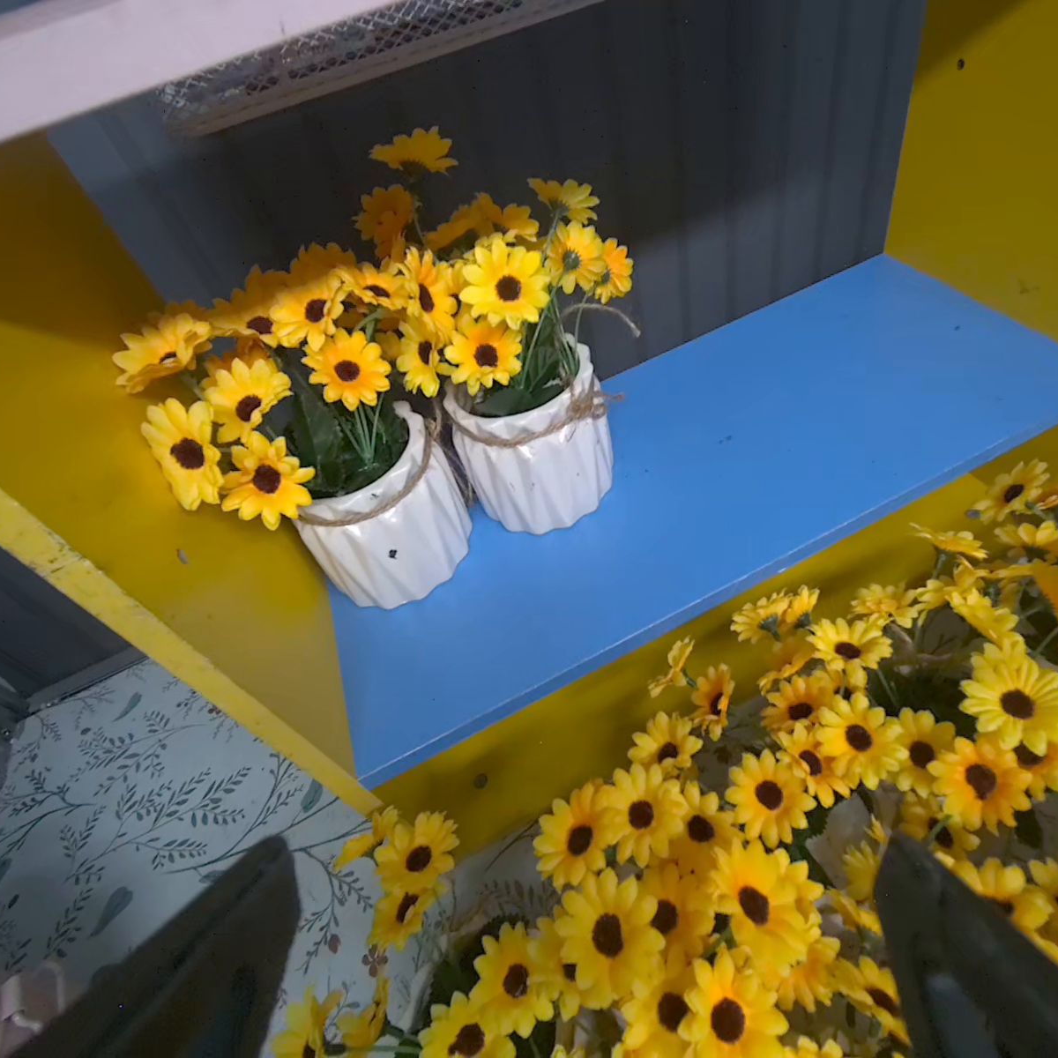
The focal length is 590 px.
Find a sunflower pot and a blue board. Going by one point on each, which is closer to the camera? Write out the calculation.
Sunflower pot: at (385, 556), depth ≈ 31.7 cm
Blue board: at (832, 406), depth ≈ 38.1 cm
Comparison: 31.7 < 38.1
Answer: sunflower pot
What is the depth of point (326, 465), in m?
0.312
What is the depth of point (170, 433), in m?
0.223
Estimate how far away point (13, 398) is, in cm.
16.7
